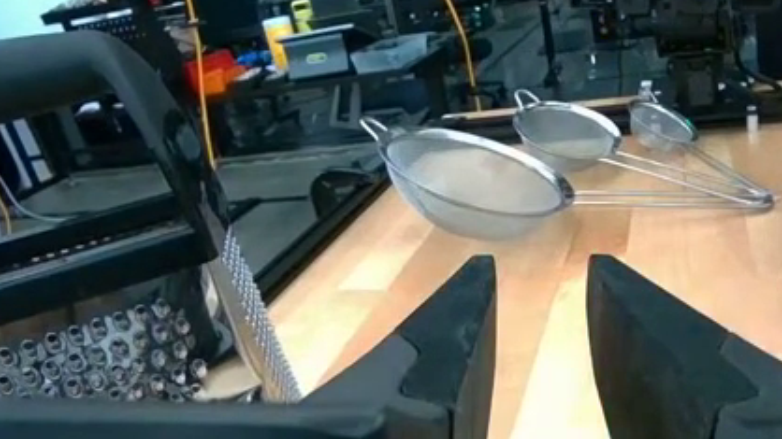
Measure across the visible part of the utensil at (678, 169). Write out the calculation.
Actual size ≈ 27.5 cm
Edge pixels: (512, 122), (771, 196)
Size in pixels = √((771 - 512)² + (196 - 122)²) = 269 px
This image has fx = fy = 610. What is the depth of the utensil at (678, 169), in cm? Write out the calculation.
Depth = focal length × actual size / size in pixels = 610 × 27.5 / 269 = 62.4 cm
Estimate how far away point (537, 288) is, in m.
0.453
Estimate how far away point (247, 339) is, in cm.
21.9
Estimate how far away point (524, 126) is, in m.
0.675
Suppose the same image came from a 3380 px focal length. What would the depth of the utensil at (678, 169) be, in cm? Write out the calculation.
Depth = focal length × actual size / size in pixels = 3380 × 27.5 / 269 = 345.5 cm
